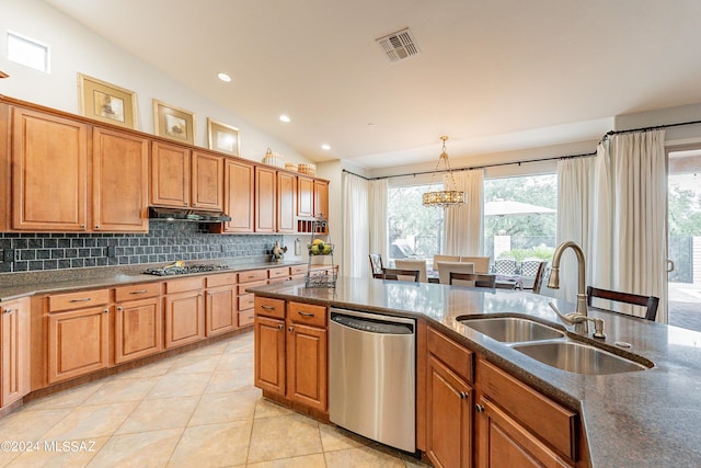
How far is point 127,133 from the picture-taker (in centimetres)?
317

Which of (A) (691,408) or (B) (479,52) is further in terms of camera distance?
(B) (479,52)

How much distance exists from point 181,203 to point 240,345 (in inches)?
74.3

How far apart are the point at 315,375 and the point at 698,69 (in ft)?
14.7

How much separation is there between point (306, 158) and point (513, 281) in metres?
4.19

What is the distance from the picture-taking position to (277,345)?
2.28 meters

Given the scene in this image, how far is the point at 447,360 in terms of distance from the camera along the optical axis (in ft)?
4.95

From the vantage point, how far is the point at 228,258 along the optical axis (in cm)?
460

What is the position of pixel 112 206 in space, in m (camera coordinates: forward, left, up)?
(3.04, 2.42, 0.28)

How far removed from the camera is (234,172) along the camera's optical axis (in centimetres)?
427

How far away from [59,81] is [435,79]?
151 inches

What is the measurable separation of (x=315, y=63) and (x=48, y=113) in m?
2.51

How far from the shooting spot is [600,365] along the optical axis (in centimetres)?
123

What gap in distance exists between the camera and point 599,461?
60 centimetres

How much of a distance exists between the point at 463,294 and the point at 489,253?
3.70 metres

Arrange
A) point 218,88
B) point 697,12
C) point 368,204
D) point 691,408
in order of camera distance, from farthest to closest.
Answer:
point 368,204 → point 218,88 → point 697,12 → point 691,408

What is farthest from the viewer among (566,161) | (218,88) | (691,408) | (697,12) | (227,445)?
(566,161)

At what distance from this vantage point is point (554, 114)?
12.4ft

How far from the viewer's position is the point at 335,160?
19.6 ft

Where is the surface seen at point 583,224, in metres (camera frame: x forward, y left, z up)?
(4.61, -3.58, 0.15)

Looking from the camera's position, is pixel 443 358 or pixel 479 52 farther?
pixel 479 52

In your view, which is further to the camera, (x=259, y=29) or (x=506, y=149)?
(x=506, y=149)

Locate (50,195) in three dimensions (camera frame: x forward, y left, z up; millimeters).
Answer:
(2654, 2648, 339)
